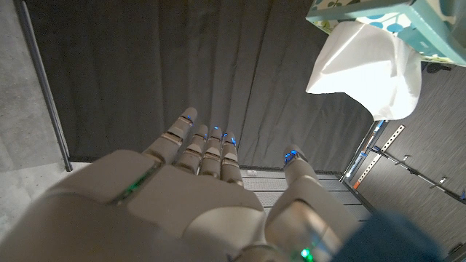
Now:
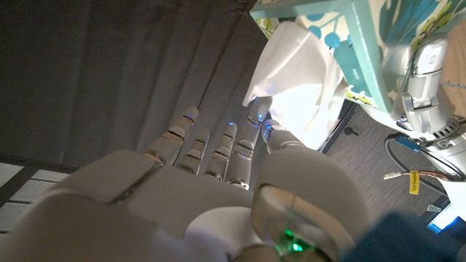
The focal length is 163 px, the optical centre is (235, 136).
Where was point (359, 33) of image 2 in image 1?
[421, 21]
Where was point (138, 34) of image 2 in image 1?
[193, 46]
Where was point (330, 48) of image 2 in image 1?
[394, 32]
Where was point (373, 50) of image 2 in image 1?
[439, 26]
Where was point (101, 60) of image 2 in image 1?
[172, 78]
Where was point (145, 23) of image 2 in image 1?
[196, 35]
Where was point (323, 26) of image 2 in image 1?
[384, 21]
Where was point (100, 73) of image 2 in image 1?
[173, 87]
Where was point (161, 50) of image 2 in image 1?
[212, 53]
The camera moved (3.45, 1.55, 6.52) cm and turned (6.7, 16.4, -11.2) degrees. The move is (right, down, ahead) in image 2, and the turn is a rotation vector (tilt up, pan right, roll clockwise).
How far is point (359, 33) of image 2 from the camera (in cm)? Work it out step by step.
Same point in image 1: (421, 21)
Lens distortion: small, but non-square pixels can throw off triangulation
Depth ≈ 8.5 cm
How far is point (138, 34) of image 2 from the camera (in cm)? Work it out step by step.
Same point in image 1: (193, 46)
Lens distortion: small, but non-square pixels can throw off triangulation
Depth ≈ 51.5 cm
